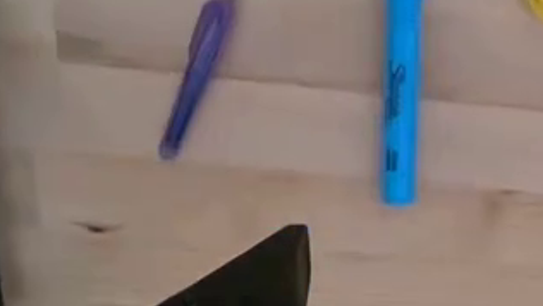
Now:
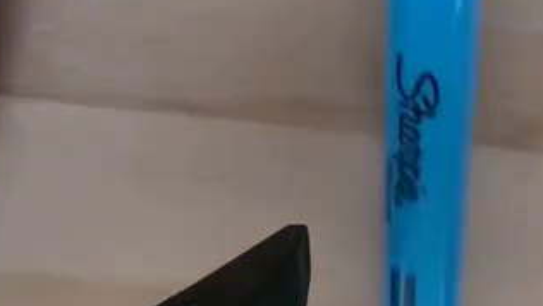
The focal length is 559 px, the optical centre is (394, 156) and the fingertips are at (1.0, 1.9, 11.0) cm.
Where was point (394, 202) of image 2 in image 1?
[387, 119]
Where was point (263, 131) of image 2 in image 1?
[329, 93]
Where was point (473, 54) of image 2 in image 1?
[415, 59]
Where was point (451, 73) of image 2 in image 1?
[411, 65]
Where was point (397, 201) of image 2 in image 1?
[389, 118]
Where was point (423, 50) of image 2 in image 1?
[401, 58]
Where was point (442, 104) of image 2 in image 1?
[407, 77]
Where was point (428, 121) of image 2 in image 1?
[402, 84]
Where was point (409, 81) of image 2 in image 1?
[394, 68]
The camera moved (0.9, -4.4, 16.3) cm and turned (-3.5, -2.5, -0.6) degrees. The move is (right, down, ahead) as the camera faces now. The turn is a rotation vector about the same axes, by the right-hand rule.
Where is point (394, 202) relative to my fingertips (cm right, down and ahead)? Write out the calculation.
Match in image 1: (387, 119)
Lens distortion: small
Corrected for the turn = (387, 119) rotated by (3.5, 2.5, 0.6) degrees = (412, 85)
Parallax in y = 85 − 202 = -117 px
Pixels from centre = 85 − 156 = -71 px
Depth = (focal length × move down − pixels from centre × move ahead) / parallax = (559 × (-4.4) − (-71) × 16.3) / (-117) = (-2459.6 − (-1157.3)) / (-117) = -1302.3 / (-117) = 11.1 cm
Right of the camera = (x − centre x) × depth / focal length = (394 − 394) × 11.1 / 559 = 0.0 cm
Down from the camera = (y − centre y) × depth / focal length = (202 − 156) × 11.1 / 559 = 0.9 cm
From the fingertips = (right, down, depth) − fingertips = (0.0, 0.9, 11.1) − (1.0, 1.9, 11.0) = (-1.0, -1.0, 0.1) cm
If I closed now, would that point be between the fingertips? yes
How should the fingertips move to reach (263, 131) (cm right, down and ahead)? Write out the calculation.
Match in image 1: (329, 93)
Lens distortion: small
Corrected for the turn = (329, 93) rotated by (3.5, 2.5, 0.6) degrees = (354, 58)
Parallax in x = 354 − 263 = 91 px
Pixels from centre = 354 − 394 = -40 px
Depth = (focal length × move right − pixels from centre × move ahead) / parallax = (559 × 0.9 − (-40) × 16.3) / 91 = (503.1 − (-652)) / 91 = 1155.1 / 91 = 12.7 cm
Right of the camera = (x − centre x) × depth / focal length = (263 − 394) × 12.7 / 559 = -3.0 cm
Down from the camera = (y − centre y) × depth / focal length = (131 − 156) × 12.7 / 559 = -0.6 cm
From the fingertips = (right, down, depth) − fingertips = (-3.0, -0.6, 12.7) − (1.0, 1.9, 11.0) = (-4.0, -2.5, 1.7) cm
If I closed now, would that point be between the fingertips? no
